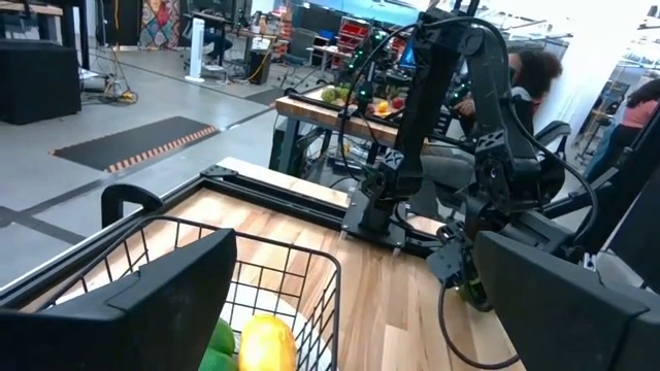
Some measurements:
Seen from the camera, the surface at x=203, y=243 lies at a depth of 9.1 cm.
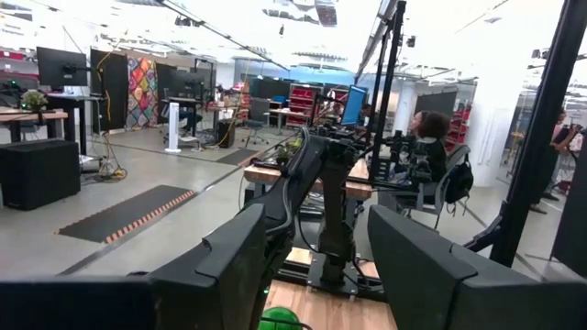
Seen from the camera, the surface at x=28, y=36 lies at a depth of 425.2 cm.
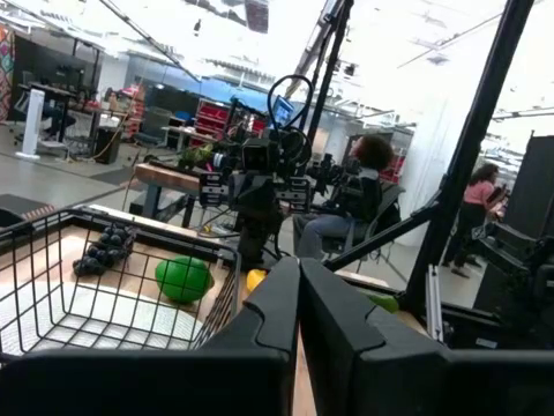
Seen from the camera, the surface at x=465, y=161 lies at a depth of 73.1 cm.
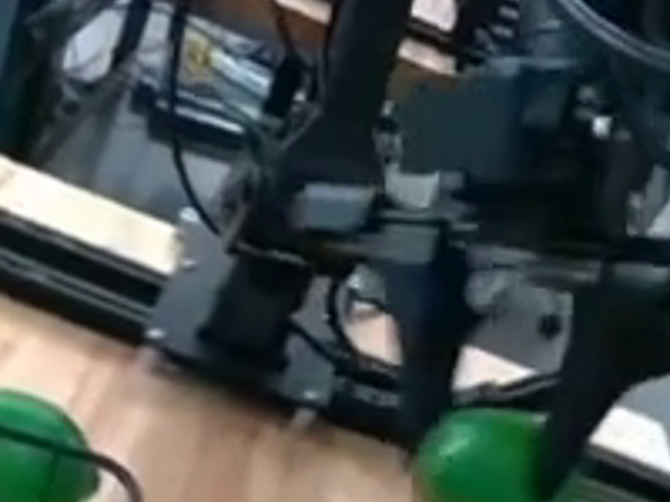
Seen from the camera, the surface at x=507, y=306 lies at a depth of 42.1 cm.
